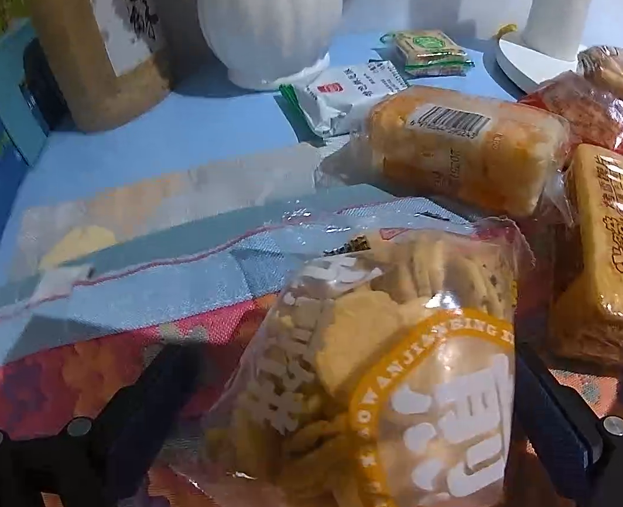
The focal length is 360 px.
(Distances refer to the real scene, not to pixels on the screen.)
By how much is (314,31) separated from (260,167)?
93 millimetres

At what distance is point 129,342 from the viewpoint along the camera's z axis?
111mm

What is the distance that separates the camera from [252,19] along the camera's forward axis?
16.8 centimetres

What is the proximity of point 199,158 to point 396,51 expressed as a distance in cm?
17.1

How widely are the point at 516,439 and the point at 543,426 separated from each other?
0.017 meters

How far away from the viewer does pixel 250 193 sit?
16.4cm

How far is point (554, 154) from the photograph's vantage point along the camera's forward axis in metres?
0.102

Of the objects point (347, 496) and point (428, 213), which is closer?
point (347, 496)

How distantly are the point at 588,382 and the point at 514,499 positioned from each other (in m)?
0.048

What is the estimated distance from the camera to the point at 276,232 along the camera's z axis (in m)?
0.131

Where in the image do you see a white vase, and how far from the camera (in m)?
[269,1], 0.160 m

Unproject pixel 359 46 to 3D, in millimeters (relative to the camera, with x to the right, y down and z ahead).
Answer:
(37, -168, 255)

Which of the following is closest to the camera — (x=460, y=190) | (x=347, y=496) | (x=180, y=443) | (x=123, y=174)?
(x=347, y=496)

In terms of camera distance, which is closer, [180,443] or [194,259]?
[180,443]

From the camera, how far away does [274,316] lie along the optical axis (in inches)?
3.27

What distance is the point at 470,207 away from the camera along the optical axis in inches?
5.05

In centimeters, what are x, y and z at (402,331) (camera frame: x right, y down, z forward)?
(1.9, 1.6, 7.2)

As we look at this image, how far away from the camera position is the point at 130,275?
125 mm
